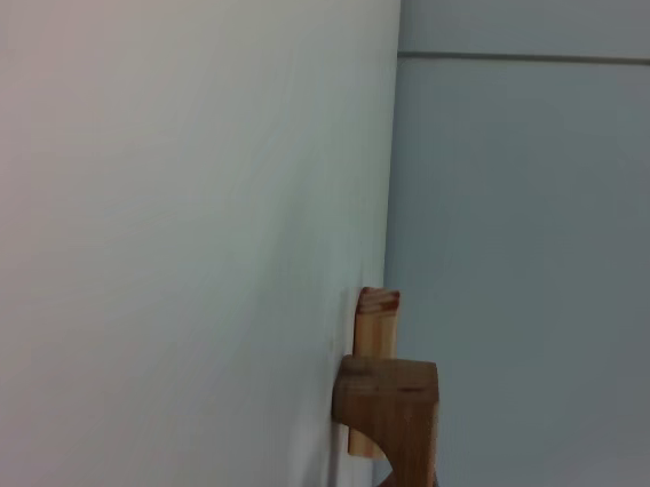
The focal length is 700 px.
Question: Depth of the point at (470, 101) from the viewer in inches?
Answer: Roughly 18.6 inches

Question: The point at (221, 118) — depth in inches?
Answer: Roughly 3.1 inches

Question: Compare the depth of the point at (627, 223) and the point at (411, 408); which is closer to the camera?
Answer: The point at (411, 408)

